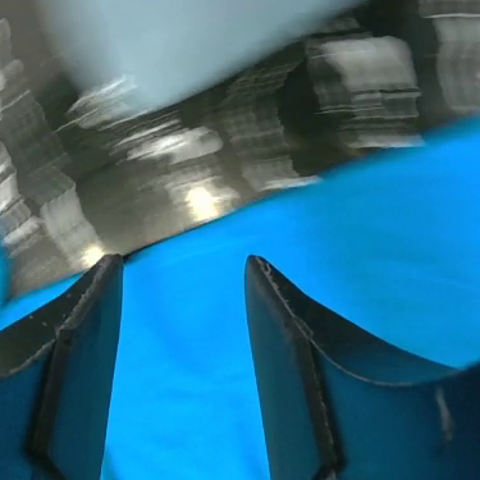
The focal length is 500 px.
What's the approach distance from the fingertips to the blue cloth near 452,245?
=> 5.8 cm
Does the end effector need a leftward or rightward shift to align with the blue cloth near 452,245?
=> Right
